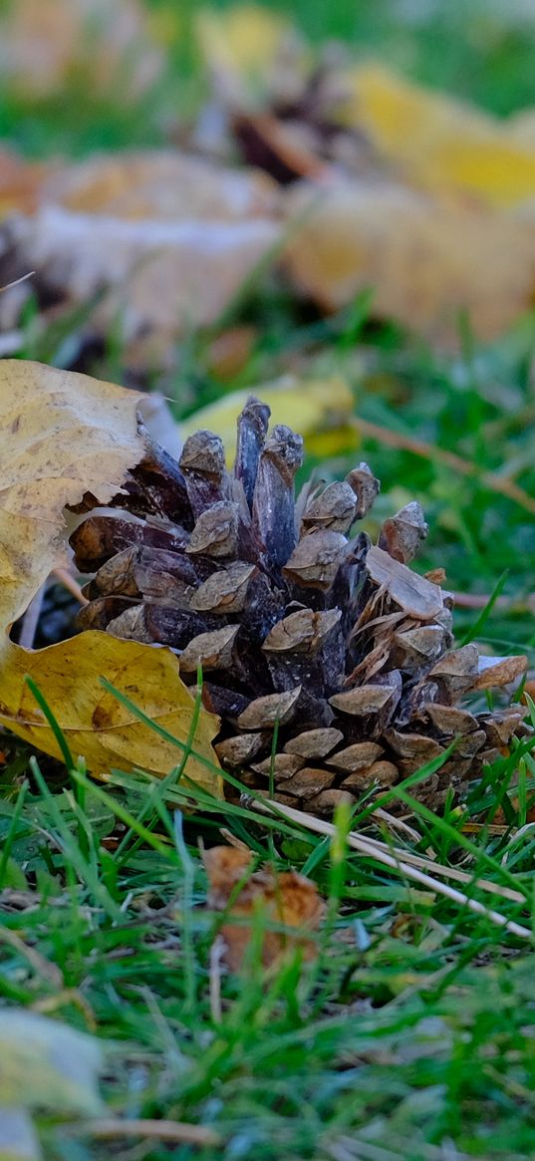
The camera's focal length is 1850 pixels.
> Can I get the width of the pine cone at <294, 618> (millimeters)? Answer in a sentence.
The real-world width of the pine cone at <294, 618> is close to 44 mm.
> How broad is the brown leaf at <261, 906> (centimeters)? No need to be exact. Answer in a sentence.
The width across the brown leaf at <261, 906> works out to 2 cm.
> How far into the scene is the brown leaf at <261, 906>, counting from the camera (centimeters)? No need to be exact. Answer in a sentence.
The depth of the brown leaf at <261, 906> is 21 cm.
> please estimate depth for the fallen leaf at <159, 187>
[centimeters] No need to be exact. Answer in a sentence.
The fallen leaf at <159, 187> is at a depth of 51 cm.
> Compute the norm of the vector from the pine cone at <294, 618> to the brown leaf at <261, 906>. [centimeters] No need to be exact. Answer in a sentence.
The pine cone at <294, 618> and the brown leaf at <261, 906> are 5 cm apart.
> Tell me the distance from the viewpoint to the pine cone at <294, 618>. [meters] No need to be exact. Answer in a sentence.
The pine cone at <294, 618> is at a depth of 0.25 m.
